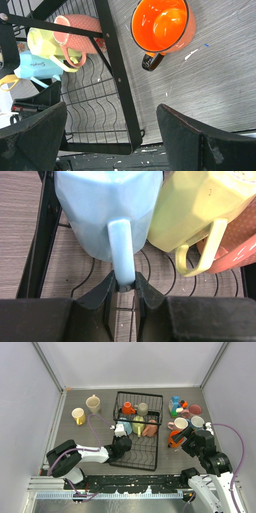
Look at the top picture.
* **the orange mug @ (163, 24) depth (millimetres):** 288
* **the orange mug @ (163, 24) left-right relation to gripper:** right
